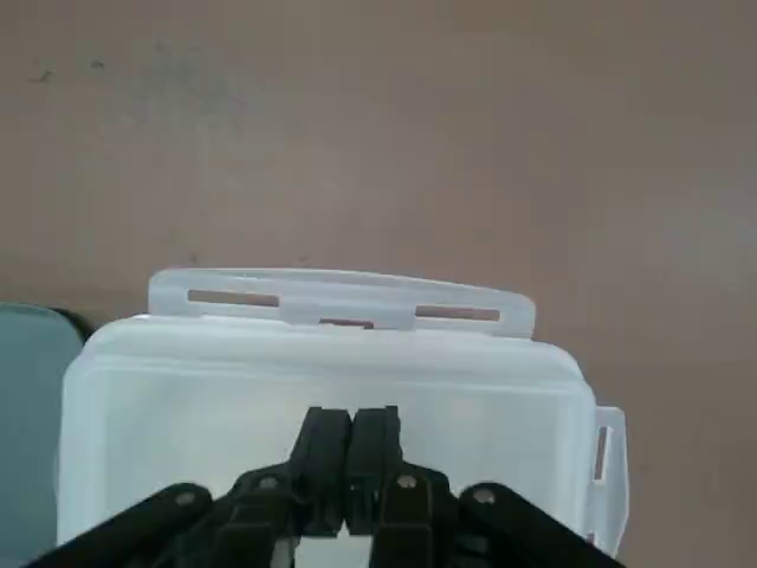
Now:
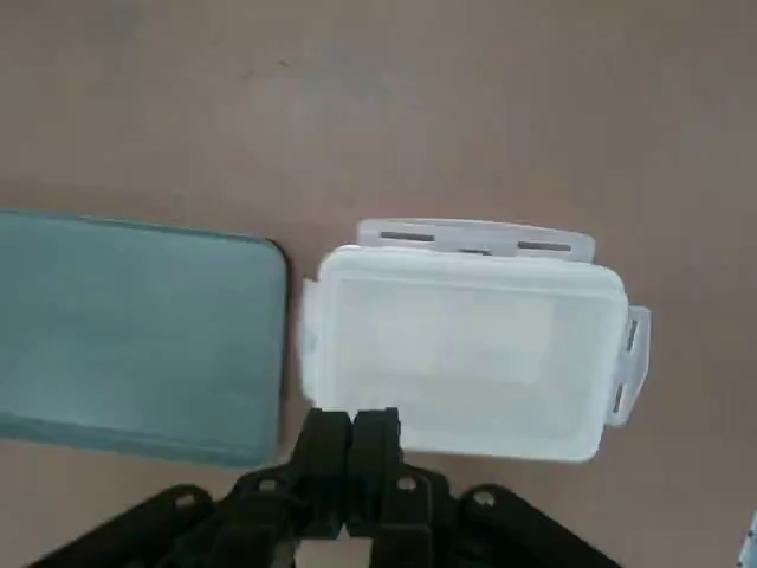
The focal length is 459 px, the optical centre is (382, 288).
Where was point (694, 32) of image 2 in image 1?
[625, 57]
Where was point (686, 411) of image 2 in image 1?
[668, 543]
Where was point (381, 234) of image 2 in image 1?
[189, 295]
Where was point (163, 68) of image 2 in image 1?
out of view
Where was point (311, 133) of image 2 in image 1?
[133, 159]
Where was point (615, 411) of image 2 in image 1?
hidden
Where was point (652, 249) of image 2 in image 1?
[603, 320]
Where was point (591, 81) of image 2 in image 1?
[511, 105]
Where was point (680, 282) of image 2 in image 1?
[642, 363]
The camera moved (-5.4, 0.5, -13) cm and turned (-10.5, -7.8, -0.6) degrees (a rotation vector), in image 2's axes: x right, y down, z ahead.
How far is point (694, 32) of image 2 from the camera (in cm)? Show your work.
In image 1: (625, 57)
Lens distortion: small
With the camera's turn undone = (625, 57) rotated by (10.5, 7.8, 0.6) degrees = (755, -87)
Parallax in y = -87 - 32 = -119 px
Pixels from centre = -87 - 288 = -375 px
Depth = (focal length * move down - pixels from centre * move ahead) / parallax = (459 * 0.5 - (-375) * (-13)) / (-119) = (229.5 - 4875) / (-119) = -4645.5 / (-119) = 39.0 cm
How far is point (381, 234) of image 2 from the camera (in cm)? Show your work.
In image 1: (189, 295)
Lens distortion: small
With the camera's turn undone = (189, 295) rotated by (10.5, 7.8, 0.6) degrees = (257, 210)
Parallax in x = 257 - 381 = -124 px
Pixels from centre = 257 - 382 = -125 px
Depth = (focal length * move right - pixels from centre * move ahead) / parallax = (459 * (-5.4) - (-125) * (-13)) / (-124) = (-2478.6 - 1625) / (-124) = -4103.6 / (-124) = 33.1 cm
